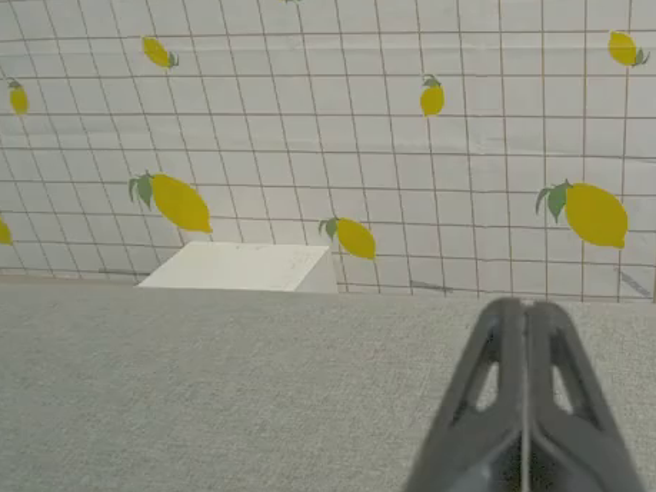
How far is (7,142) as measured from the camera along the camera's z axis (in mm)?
1166

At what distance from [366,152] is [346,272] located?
0.189 m

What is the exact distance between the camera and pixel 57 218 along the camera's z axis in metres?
1.204

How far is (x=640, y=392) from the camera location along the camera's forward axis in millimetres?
320

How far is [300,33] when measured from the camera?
35.84 inches

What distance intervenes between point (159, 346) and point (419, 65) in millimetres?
554

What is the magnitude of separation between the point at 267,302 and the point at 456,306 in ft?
0.408

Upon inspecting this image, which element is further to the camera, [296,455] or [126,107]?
[126,107]

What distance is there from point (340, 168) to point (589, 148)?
0.334 m

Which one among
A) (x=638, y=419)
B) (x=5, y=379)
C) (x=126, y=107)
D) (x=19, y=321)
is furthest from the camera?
(x=126, y=107)

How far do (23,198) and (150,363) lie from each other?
87.8cm

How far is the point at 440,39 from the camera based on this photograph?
84.5 cm

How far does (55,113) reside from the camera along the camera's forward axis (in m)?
1.107

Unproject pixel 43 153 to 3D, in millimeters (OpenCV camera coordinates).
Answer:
(-403, -134, 1152)

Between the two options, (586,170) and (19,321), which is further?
(586,170)

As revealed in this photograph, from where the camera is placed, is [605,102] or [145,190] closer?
[605,102]

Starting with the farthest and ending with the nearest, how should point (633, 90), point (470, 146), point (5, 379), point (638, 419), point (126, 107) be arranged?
point (126, 107) > point (470, 146) > point (633, 90) > point (5, 379) > point (638, 419)

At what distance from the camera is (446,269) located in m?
0.988

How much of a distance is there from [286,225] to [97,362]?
0.637 m

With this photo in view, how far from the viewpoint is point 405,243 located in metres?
0.993

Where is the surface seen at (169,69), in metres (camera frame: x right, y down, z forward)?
(-0.200, -0.232, 1.004)

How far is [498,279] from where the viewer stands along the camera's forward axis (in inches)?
37.82

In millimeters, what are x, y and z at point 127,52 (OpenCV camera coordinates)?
(-253, -255, 1014)
